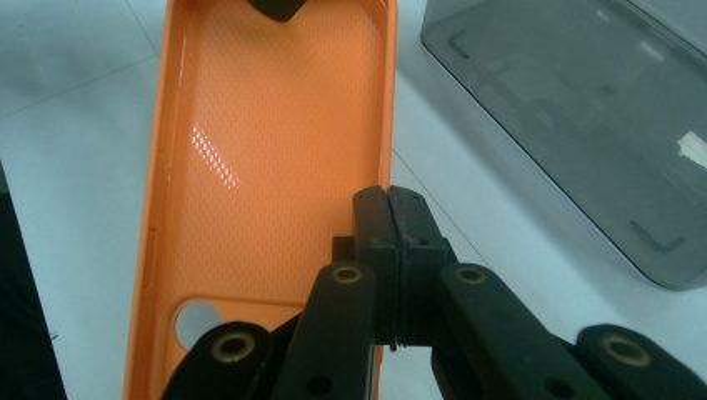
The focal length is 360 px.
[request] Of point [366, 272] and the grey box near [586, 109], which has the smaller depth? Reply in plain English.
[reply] Comparing point [366, 272] with the grey box near [586, 109], the nearer to the camera is point [366, 272].
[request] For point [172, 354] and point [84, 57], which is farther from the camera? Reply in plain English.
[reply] Seen from the camera, of point [172, 354] and point [84, 57] the further one is point [84, 57].
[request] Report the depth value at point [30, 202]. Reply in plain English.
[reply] The depth of point [30, 202] is 20.1 cm.
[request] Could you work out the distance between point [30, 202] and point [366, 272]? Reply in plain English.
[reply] Measured in 3D, the distance from point [30, 202] to point [366, 272] is 22.6 cm.
